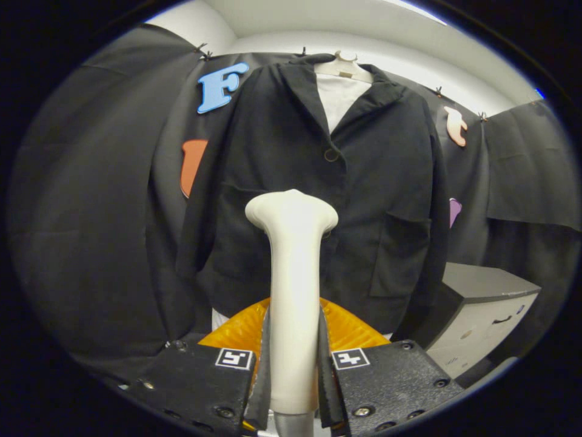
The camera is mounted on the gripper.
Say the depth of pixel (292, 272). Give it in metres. 0.121 metres
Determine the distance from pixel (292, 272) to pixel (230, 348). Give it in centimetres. 6.8 centimetres
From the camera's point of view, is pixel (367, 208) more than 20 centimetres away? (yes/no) yes
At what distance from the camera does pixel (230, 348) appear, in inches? 2.7 inches
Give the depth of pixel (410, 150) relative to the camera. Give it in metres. 0.271 metres
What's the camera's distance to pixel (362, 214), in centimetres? 26.6 centimetres
